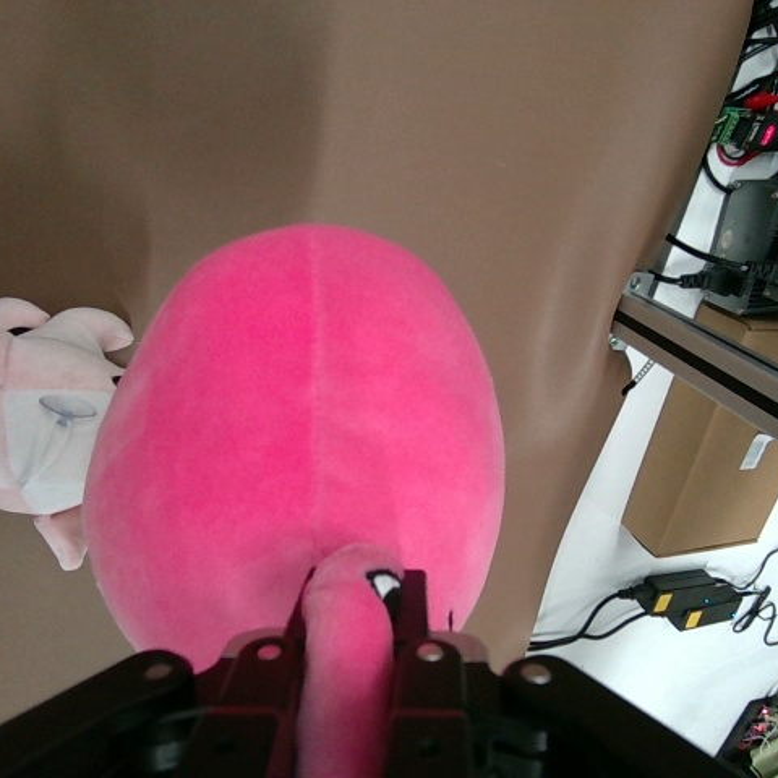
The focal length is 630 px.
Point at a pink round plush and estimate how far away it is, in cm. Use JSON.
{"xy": [302, 412], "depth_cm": 15.1}
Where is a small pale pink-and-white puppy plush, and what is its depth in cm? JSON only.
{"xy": [21, 376], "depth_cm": 31.5}
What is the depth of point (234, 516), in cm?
14.3
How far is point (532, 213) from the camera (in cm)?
52.5
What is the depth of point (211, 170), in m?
0.43
